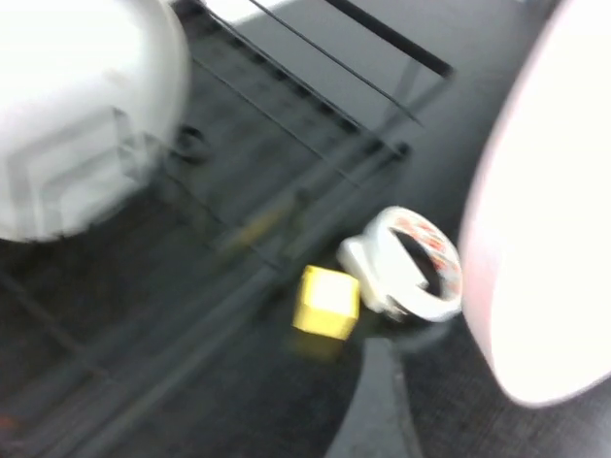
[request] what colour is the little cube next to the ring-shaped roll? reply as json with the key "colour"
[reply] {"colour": "yellow"}
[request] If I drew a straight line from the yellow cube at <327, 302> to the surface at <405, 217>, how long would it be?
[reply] 11.8 cm
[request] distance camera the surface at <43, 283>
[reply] 45.5 cm
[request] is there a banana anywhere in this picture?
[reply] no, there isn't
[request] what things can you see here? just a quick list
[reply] small block, roll of tape, wire rack, blurry white objects
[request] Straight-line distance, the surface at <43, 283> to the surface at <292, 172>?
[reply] 25.9 cm
